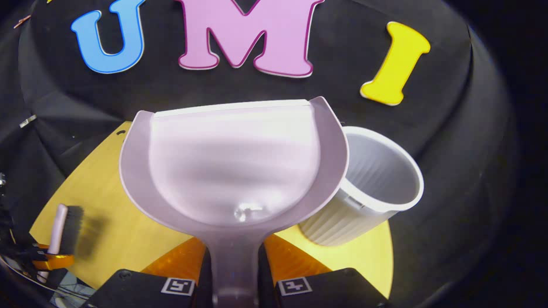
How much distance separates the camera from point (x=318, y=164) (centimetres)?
Around 17.0 centimetres.
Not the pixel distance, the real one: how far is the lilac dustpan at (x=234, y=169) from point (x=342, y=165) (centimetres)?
Around 9.2 centimetres.
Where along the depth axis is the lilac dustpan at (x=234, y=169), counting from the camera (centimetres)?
Around 16.2 centimetres.
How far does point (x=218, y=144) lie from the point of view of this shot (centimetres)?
Around 16.7 centimetres.
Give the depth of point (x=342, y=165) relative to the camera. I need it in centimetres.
Around 14.5 centimetres.
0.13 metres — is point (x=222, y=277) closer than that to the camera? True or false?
True.
